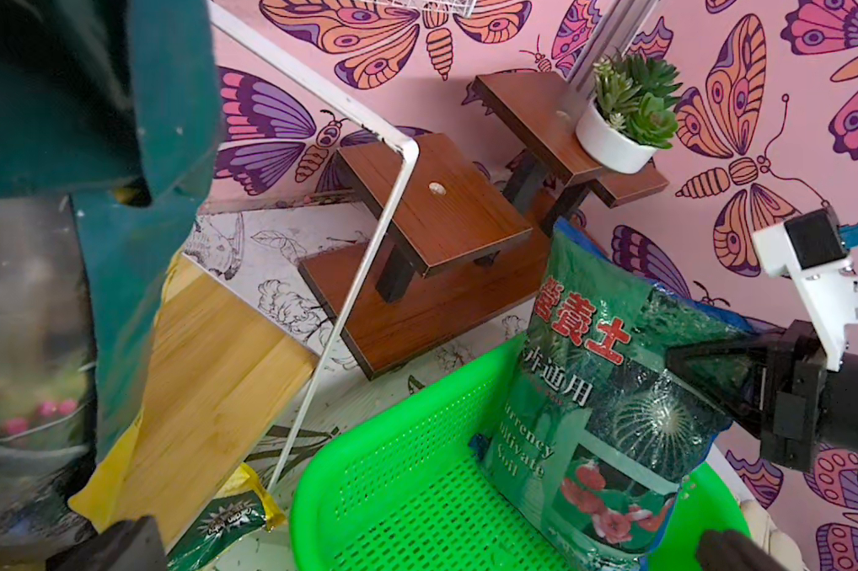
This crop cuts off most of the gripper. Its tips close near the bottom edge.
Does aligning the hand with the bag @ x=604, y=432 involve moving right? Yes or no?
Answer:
yes
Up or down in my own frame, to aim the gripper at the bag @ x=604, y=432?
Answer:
down
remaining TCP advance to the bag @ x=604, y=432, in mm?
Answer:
269 mm
